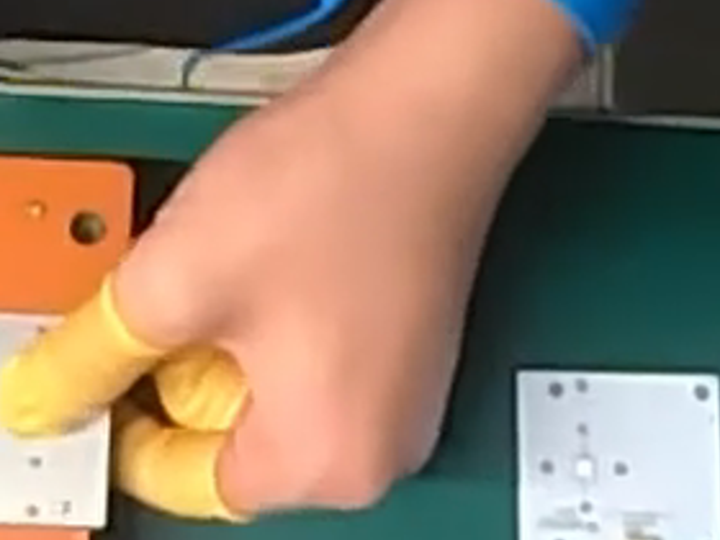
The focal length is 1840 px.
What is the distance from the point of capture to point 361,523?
42.4 centimetres

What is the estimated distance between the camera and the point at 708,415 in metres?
0.435

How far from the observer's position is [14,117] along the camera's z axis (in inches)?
17.66

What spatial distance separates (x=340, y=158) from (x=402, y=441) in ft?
0.205

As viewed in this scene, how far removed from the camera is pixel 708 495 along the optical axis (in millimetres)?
432

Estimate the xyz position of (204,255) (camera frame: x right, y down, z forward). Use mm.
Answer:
(-30, -3, 351)

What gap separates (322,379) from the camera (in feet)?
1.173

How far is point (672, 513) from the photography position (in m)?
0.430

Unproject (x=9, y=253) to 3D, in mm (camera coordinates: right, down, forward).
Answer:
(-76, -4, 395)

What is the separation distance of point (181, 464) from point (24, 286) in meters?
0.051

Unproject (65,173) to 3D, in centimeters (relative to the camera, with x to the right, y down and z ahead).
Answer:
(-6.4, -2.1, 39.7)

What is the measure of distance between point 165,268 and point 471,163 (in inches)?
2.48

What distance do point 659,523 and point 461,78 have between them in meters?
0.132

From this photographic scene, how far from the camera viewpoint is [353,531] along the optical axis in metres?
0.424

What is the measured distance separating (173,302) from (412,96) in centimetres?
6.0

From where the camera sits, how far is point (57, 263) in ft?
1.297

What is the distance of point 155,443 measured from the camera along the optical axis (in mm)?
395

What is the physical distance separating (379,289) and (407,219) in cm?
1.5
